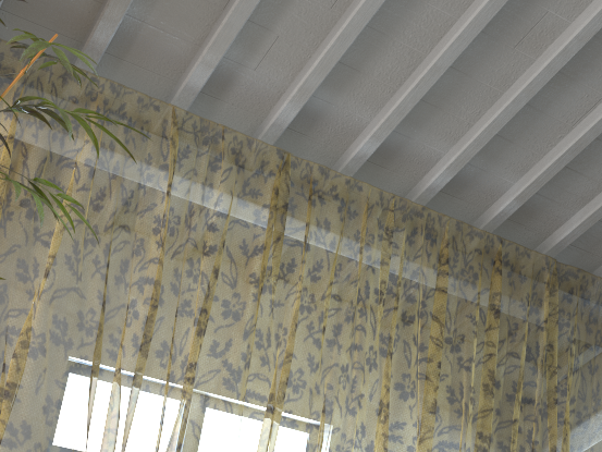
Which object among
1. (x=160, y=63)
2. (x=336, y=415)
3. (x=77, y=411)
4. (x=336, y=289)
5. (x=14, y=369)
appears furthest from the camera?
(x=14, y=369)

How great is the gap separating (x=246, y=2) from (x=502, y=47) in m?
1.11

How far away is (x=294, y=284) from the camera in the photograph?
987 centimetres

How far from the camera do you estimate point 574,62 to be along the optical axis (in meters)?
4.21

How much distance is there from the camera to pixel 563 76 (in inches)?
168

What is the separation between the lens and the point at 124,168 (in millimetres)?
9714

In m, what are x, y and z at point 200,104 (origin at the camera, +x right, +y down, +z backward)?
(-0.43, -0.52, -4.21)

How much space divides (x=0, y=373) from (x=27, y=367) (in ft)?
1.22

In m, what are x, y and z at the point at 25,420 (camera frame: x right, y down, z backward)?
(-2.59, 1.83, -8.90)

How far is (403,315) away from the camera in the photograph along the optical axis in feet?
33.0

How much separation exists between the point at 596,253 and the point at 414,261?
180 inches

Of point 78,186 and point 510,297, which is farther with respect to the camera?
point 78,186

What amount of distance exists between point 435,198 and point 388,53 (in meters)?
0.94

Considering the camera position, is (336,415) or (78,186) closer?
(336,415)

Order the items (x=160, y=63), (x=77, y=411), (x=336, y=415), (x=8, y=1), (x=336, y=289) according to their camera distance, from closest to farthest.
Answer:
1. (x=8, y=1)
2. (x=160, y=63)
3. (x=77, y=411)
4. (x=336, y=415)
5. (x=336, y=289)

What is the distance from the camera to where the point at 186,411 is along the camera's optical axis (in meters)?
13.5

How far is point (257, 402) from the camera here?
9.29 meters

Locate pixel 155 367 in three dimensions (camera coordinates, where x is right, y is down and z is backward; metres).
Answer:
(-1.44, 1.39, -9.41)

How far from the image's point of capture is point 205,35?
156 inches

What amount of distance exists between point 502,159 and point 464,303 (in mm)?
5639

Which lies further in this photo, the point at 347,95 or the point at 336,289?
the point at 336,289

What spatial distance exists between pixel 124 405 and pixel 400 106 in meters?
5.77

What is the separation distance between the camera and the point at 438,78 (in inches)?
163
